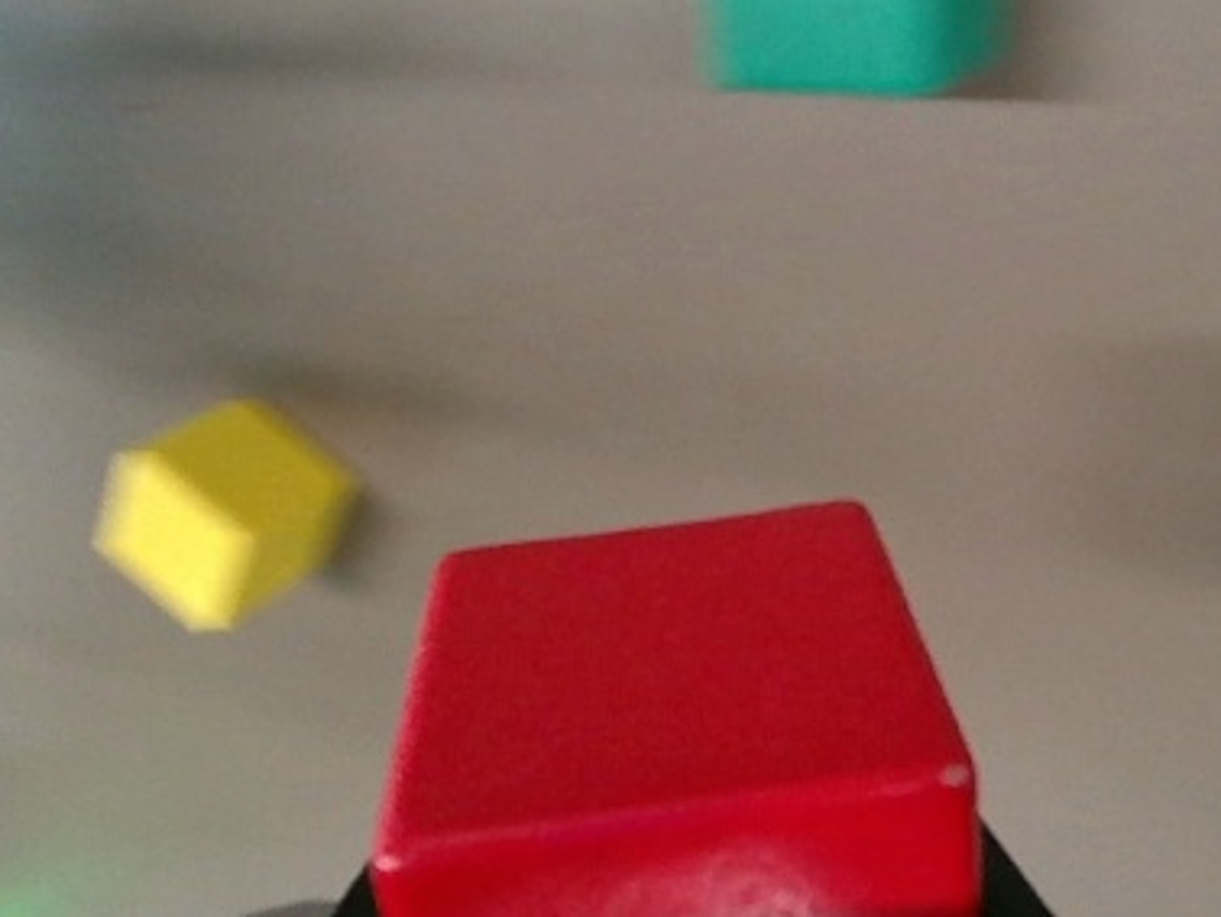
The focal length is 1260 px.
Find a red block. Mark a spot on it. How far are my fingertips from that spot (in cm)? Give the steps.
Where the fingertips would meet: pixel (715, 847), depth ≈ 16.4 cm
Red block: pixel (678, 847), depth ≈ 10.8 cm
Ahead = object depth − fingertip depth = 10.8 − 16.4 = -5.6 cm
Right of the fingertips ≈ 0.0 cm
Down from the fingertips ≈ -2.0 cm
Total distance = √(ahead² + right² + down²) = √((-5.6)² + 0.0² + (-2.0)²) = 5.9 cm
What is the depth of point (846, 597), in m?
0.14
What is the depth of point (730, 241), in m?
0.34
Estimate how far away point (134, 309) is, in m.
0.45
